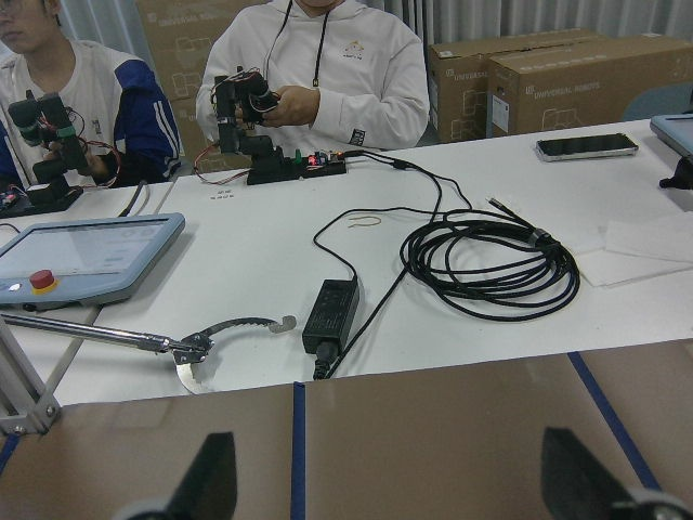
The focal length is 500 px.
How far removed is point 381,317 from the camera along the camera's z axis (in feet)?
2.02

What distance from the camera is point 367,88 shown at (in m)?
1.25

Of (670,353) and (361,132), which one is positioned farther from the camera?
(361,132)

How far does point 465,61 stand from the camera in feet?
8.67

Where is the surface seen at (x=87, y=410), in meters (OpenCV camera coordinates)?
(-0.231, 0.133, 0.436)

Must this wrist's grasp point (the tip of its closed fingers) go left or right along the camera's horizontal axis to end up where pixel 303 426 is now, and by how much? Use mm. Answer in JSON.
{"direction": "left", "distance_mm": 50}

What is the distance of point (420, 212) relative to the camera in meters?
0.82

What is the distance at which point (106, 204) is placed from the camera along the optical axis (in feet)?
3.19

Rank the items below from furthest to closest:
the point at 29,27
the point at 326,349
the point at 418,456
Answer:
the point at 29,27
the point at 326,349
the point at 418,456

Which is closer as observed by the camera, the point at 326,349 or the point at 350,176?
the point at 326,349

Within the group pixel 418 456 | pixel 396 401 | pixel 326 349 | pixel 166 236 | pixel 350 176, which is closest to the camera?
pixel 418 456

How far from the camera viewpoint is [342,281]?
63.7cm

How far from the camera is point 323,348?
550 millimetres

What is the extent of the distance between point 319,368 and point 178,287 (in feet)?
0.96

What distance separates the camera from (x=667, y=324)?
1.811 ft

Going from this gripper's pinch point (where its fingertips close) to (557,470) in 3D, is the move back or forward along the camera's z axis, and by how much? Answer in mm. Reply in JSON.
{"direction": "back", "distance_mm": 24}

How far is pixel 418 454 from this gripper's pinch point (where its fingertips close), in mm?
228

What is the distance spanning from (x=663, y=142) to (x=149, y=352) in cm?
94.1

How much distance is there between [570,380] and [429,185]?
538 millimetres

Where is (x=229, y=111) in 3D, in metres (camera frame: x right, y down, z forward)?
(-0.245, -0.291, 0.997)

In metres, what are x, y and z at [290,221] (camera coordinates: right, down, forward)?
(-0.103, -0.060, 0.841)

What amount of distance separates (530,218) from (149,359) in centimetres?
56.7

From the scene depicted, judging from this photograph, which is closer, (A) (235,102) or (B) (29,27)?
(A) (235,102)

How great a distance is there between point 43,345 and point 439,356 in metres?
0.50

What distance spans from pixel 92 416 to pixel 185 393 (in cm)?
12.3

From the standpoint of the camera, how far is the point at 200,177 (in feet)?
3.41

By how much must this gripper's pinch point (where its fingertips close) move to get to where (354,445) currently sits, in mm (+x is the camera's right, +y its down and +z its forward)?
(-9, 83, 221)
